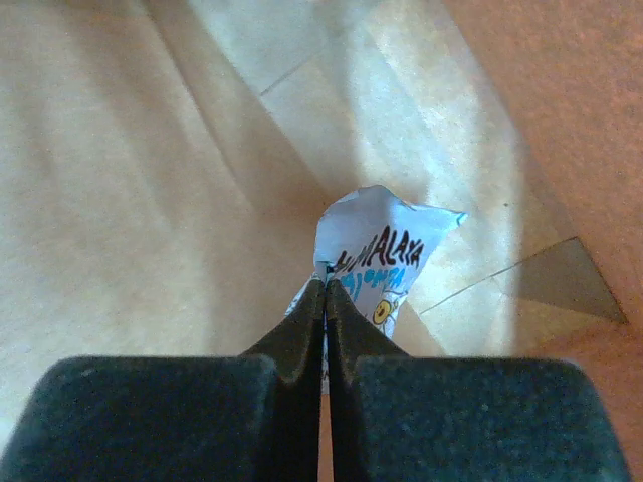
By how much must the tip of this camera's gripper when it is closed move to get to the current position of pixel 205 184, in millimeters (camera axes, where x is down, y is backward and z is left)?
(-50, -67, 66)

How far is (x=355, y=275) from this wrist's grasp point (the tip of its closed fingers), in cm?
1.5

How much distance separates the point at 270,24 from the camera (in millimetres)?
235

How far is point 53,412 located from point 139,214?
0.19m

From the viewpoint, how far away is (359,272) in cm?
15.9

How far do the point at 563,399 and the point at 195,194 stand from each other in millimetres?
208

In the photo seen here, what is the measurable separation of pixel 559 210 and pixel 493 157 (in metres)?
0.05

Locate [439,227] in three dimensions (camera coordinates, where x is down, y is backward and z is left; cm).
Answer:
(-0.9, -19.0, -5.4)

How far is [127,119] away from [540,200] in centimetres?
23.1

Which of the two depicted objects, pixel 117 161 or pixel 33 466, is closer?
pixel 33 466

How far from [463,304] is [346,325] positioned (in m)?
0.18

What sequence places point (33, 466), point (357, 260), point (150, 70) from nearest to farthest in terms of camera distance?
point (33, 466)
point (357, 260)
point (150, 70)

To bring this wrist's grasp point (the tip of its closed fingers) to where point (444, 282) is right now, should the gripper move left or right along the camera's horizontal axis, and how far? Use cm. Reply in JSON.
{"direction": "right", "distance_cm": 7.7}

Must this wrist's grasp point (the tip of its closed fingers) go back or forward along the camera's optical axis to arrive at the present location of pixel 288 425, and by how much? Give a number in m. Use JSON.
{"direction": "back", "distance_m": 0.097}

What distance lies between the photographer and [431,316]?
0.27 metres

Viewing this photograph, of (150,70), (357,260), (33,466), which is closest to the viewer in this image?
(33,466)

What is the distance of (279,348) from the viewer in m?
0.08

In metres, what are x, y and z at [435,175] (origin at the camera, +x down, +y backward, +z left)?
(-0.043, -0.237, -0.065)

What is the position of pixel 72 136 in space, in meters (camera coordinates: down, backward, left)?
(-0.054, -0.192, 0.126)

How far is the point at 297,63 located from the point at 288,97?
2.1cm

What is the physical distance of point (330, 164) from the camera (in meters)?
0.24

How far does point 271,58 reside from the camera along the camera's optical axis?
23.7 cm

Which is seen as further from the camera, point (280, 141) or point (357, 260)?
point (280, 141)

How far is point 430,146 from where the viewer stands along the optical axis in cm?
23.3

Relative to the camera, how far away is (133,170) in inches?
7.95

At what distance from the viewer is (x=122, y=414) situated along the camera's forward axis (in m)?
0.03
